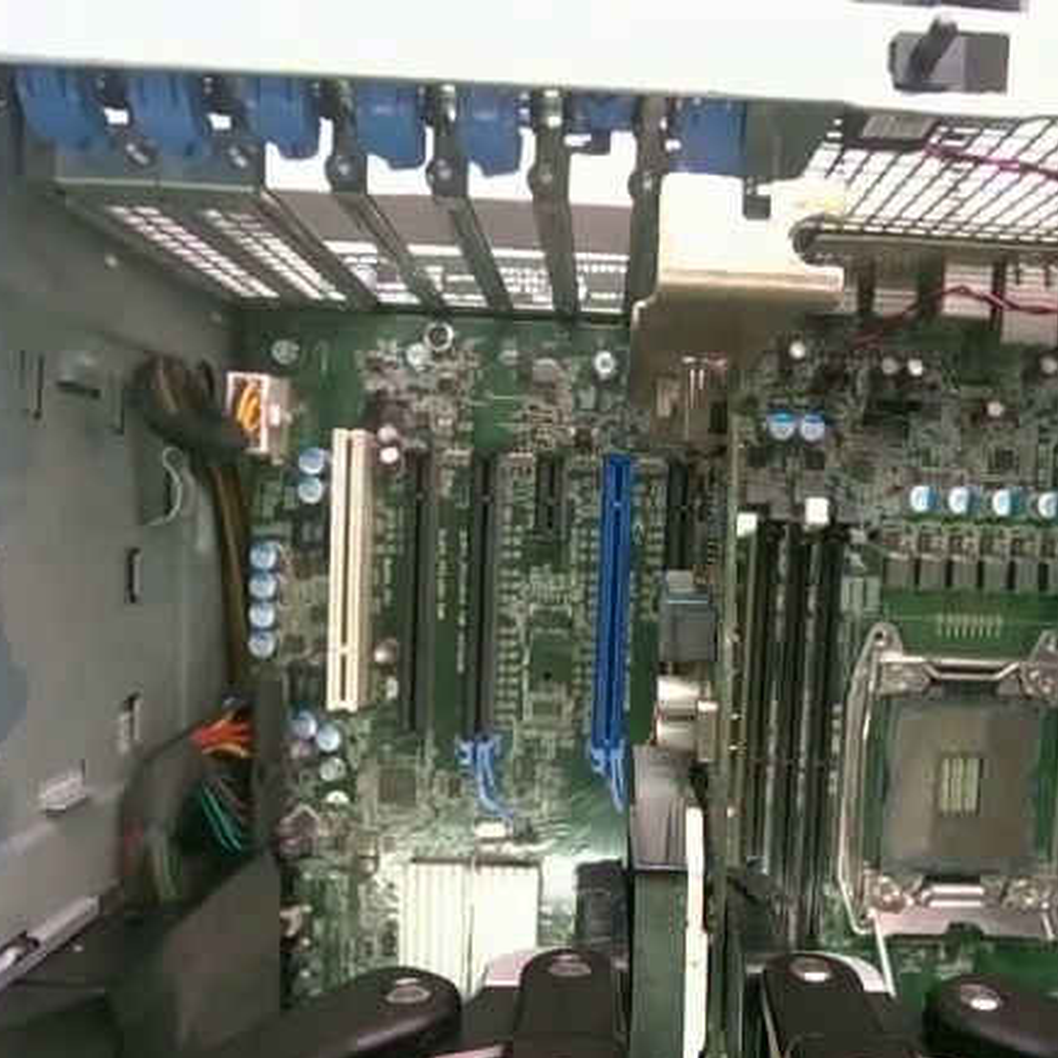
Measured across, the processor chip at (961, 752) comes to 5.0 centimeters.
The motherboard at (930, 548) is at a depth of 30.7 centimeters.
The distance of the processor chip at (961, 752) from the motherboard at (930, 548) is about 6.7 centimeters.
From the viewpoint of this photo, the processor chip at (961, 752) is 31.1 centimeters away.
